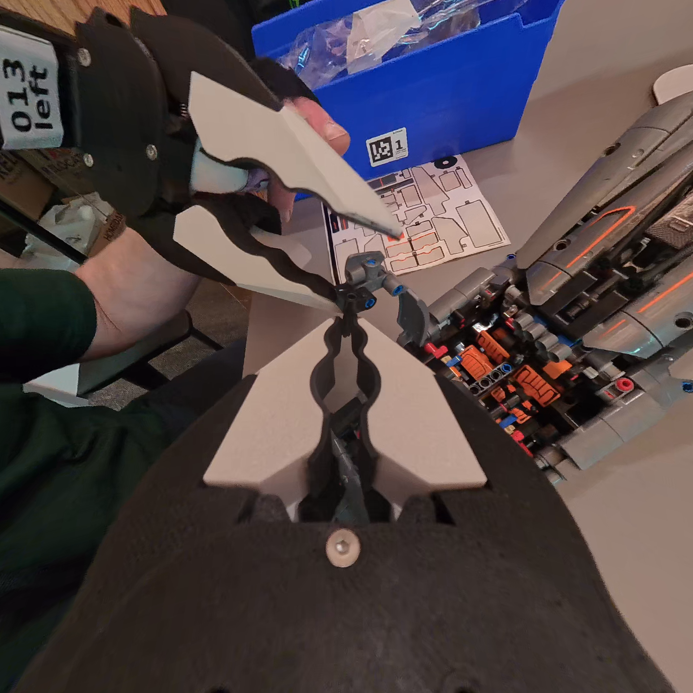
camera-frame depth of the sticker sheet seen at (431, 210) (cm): 29.2
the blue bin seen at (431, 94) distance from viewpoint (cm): 25.8
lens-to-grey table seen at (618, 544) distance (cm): 15.5
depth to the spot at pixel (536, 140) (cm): 29.5
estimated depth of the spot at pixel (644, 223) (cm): 13.6
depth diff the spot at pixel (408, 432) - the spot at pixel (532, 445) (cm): -8.7
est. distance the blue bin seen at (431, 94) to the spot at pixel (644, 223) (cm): 21.6
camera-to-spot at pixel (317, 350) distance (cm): 10.5
